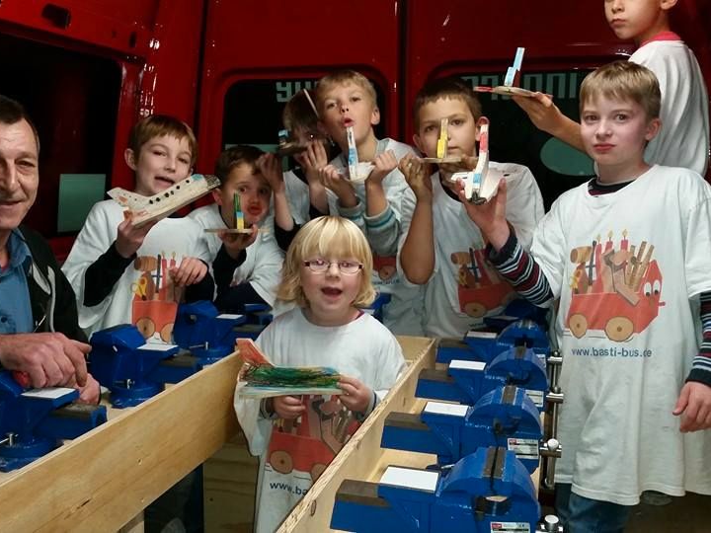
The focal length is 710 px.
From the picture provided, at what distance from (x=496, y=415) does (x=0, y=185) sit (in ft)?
4.35

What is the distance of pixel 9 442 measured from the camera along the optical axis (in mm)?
1477

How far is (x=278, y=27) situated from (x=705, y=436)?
251 cm

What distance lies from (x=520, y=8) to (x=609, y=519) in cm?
209

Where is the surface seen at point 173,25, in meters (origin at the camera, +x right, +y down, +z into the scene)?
(-0.86, -1.14, 3.34)

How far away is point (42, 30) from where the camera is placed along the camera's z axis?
8.53ft

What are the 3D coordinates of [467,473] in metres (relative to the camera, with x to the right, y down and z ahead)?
(0.17, 0.32, 1.10)

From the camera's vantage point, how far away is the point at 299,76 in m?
3.40

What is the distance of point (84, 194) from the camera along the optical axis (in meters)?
3.11

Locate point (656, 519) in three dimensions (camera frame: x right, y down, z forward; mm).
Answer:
(1088, 918, 2626)

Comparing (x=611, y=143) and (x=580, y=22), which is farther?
(x=580, y=22)

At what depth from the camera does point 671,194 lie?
205 cm

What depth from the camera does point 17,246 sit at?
6.24 ft

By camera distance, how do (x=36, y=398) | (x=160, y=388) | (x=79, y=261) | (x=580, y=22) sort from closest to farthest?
(x=36, y=398)
(x=160, y=388)
(x=79, y=261)
(x=580, y=22)

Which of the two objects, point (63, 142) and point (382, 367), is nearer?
point (382, 367)

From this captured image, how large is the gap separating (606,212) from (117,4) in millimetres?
2181

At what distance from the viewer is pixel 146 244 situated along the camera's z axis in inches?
106

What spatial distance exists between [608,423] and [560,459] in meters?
0.21

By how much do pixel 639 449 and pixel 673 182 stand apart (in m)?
0.76

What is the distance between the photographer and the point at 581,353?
6.99 ft

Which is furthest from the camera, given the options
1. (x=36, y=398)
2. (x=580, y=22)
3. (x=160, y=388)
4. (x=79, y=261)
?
(x=580, y=22)

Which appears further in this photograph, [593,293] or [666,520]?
[666,520]

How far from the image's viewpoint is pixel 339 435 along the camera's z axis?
6.52ft
